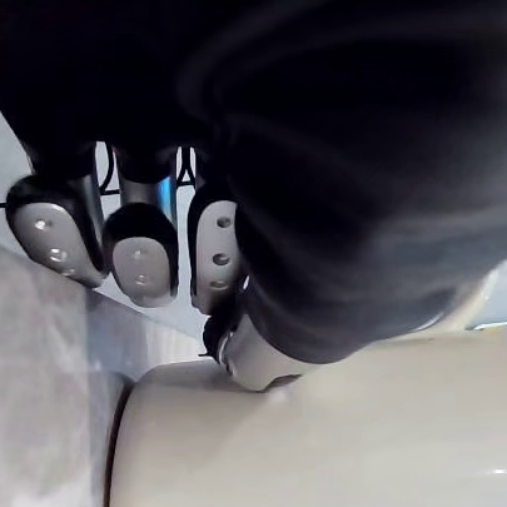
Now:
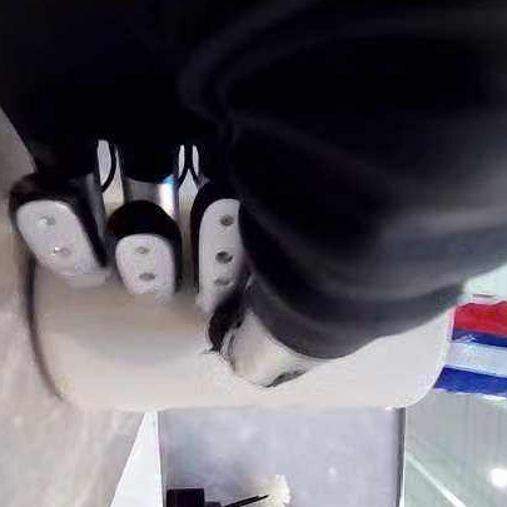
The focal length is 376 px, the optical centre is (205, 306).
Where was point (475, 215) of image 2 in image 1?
on the gripper
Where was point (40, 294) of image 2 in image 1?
out of view
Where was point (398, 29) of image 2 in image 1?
on the gripper
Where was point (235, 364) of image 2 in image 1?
on the gripper
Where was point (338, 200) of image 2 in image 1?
on the gripper
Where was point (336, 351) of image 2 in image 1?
on the gripper
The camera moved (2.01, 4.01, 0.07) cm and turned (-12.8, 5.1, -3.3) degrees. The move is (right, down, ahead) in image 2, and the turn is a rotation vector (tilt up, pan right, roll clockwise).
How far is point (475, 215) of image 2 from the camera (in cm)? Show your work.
Same point in image 1: it moves with the camera, so can't triangulate
Estimated depth ≈ 4.3 cm
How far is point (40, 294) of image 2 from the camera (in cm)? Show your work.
Same point in image 1: out of view, so can't triangulate
Estimated depth ≈ 11.3 cm
